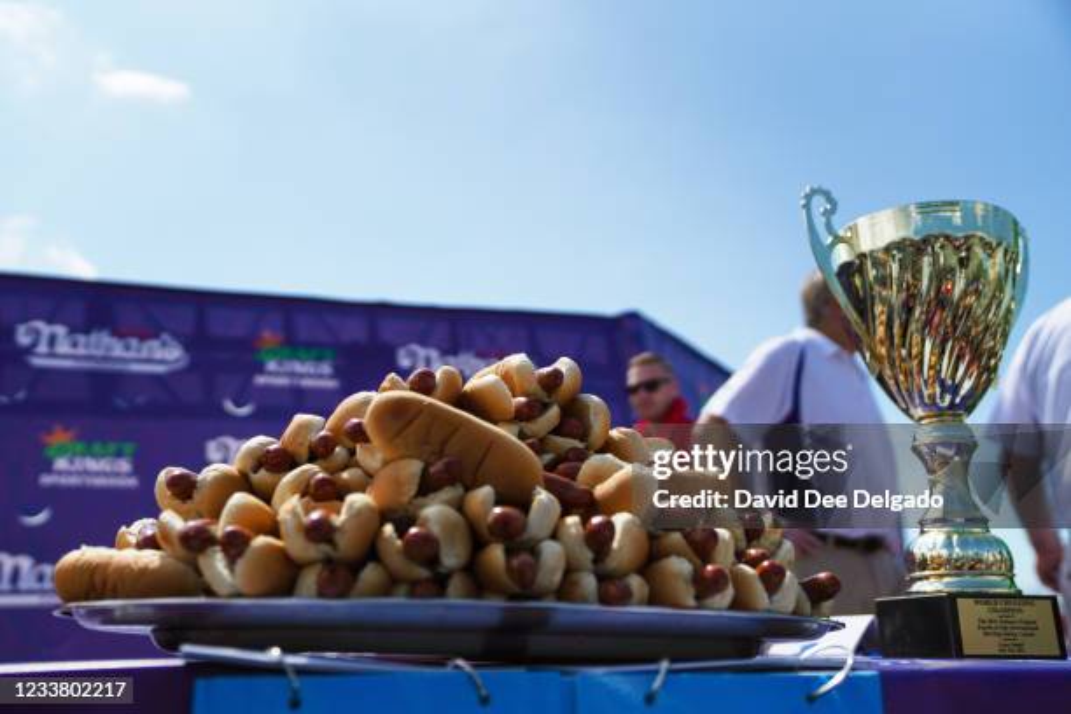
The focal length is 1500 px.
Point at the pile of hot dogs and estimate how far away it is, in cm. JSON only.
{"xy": [443, 508], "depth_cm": 124.9}
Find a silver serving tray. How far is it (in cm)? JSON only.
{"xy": [450, 629], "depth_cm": 120.3}
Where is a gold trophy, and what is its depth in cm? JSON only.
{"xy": [935, 380], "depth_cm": 165.1}
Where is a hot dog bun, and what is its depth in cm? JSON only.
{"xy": [454, 440], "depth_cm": 130.4}
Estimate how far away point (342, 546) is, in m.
1.22
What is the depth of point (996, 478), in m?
2.08
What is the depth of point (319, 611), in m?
1.18
